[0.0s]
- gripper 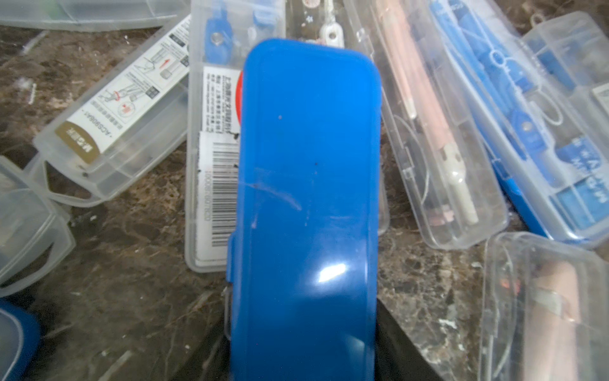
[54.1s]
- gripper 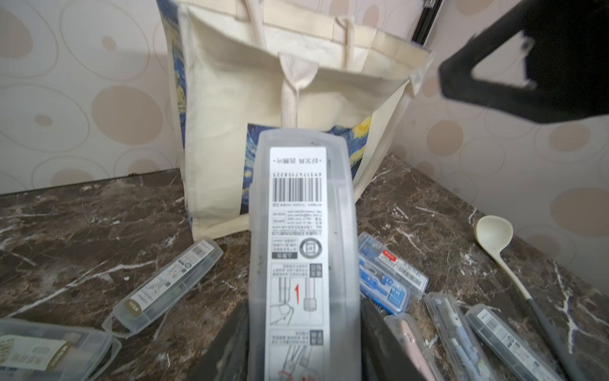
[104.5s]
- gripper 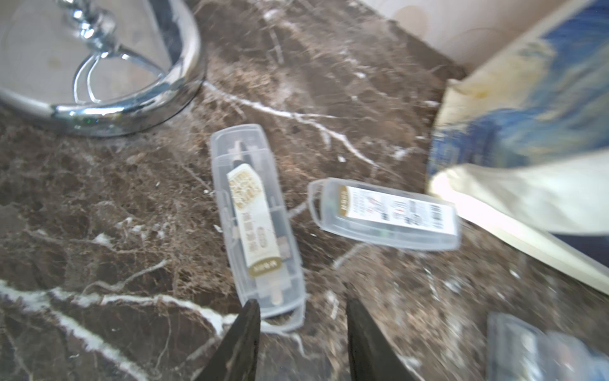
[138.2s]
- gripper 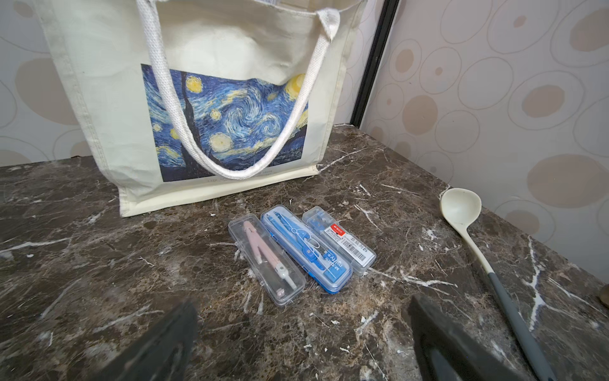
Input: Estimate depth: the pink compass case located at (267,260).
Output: Roughly 11.1 in.
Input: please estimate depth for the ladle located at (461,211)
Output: The camera is 16.4 in from the ladle located at (461,211).
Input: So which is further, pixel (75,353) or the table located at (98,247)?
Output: The table located at (98,247) lies farther out.
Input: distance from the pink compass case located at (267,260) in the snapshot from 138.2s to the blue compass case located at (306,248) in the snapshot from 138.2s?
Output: About 2.3 in apart.
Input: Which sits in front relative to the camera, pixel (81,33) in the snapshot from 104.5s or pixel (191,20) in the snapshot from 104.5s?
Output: It looks like pixel (81,33) in the snapshot from 104.5s is nearer.
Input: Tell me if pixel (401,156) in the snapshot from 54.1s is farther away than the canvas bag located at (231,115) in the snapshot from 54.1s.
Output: yes
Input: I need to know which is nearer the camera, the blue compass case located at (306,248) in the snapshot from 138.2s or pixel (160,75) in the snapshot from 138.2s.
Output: Pixel (160,75) in the snapshot from 138.2s is the nearer one.
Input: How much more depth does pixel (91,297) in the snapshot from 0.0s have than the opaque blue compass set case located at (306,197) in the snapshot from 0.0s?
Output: Around 1.1 in, I think.
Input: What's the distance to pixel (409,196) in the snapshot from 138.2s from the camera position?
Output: It's roughly 18.4 in from the lens.
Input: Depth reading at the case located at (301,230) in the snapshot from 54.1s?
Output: 3.3 in or so.
